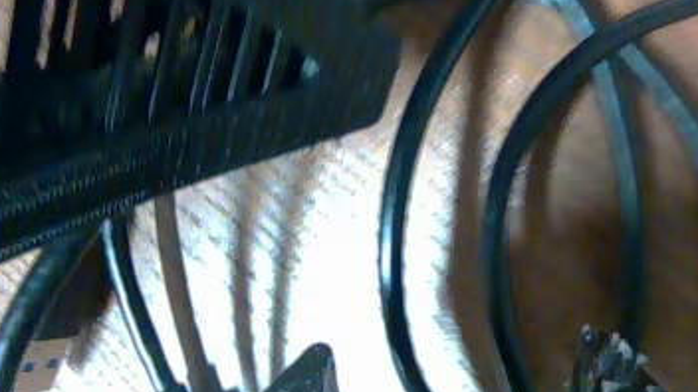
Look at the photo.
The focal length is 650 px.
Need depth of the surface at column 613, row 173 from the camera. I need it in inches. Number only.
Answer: 4.4
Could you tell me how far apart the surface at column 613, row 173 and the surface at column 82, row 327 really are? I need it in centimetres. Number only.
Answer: 11.6
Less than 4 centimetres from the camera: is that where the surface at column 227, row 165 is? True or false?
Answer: false
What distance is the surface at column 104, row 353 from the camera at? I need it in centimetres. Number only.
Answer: 14.7
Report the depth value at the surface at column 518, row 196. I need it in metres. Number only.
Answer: 0.118
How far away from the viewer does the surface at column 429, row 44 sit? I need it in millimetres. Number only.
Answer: 122
